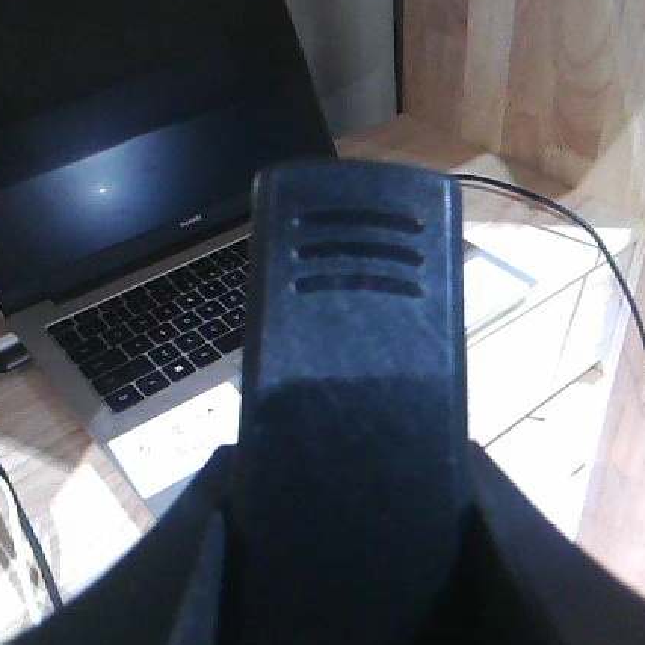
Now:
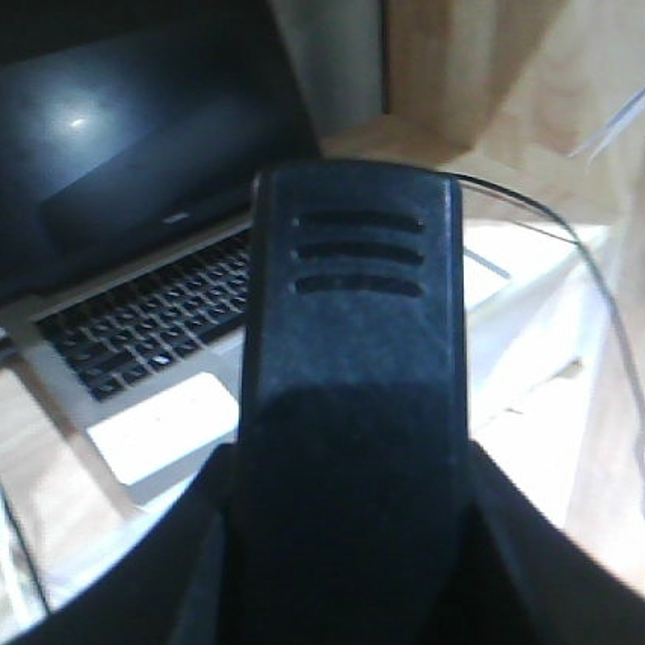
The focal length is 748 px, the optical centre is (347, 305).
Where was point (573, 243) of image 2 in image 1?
[594, 247]
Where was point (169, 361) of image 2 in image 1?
[186, 369]
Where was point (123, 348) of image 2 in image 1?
[138, 355]
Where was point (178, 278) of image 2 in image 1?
[194, 283]
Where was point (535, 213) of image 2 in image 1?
[555, 216]
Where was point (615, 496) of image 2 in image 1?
[631, 501]
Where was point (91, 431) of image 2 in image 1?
[108, 442]
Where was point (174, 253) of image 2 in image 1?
[189, 257]
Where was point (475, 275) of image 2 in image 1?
[495, 279]
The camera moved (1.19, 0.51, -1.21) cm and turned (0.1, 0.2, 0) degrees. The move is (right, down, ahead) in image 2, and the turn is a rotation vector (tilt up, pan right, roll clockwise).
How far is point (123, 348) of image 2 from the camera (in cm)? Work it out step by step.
Match in image 1: (138, 355)
Lens distortion: small
Corrected for the turn = (138, 355) rotated by (-0.1, -0.2, 0) degrees = (135, 356)
Disparity in x = 135 − 123 = 12 px
Pixels from centre = 135 − 347 = -212 px
Depth = (focal length × move right − pixels from centre × move ahead) ÷ disparity = (748 × 1.19 − (-212) × (-1.21)) ÷ 12 = (890.12 − 256.52) ÷ 12 = 633.6 ÷ 12 = 52.8 cm
